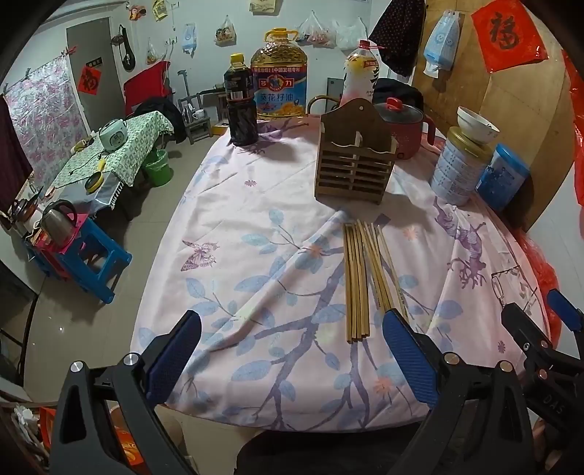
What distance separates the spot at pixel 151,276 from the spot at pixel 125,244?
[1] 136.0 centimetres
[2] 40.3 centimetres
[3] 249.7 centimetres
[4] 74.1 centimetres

1

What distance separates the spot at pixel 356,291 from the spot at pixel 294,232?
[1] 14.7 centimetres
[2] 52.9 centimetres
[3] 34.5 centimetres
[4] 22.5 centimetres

1

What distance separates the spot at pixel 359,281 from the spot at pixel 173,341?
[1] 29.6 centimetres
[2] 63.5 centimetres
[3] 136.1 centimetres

1

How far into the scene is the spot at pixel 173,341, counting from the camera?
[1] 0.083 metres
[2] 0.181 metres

1

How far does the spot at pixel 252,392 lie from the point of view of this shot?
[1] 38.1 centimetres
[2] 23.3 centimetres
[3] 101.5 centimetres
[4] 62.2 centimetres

2

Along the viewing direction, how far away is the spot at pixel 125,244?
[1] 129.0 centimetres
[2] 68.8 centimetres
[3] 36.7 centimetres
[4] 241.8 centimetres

1

